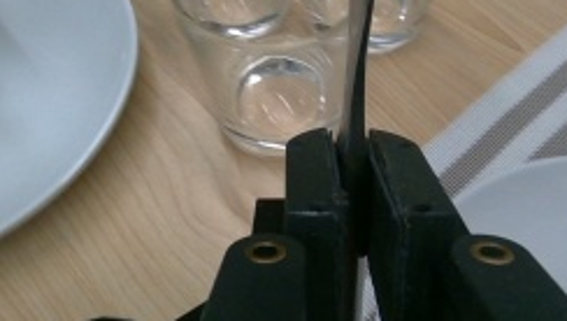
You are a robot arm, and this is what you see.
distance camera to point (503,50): 10.3 inches
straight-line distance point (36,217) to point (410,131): 6.9 inches
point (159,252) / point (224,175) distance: 1.7 inches
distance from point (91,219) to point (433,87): 6.8 inches
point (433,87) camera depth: 9.9 inches
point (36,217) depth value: 9.0 inches
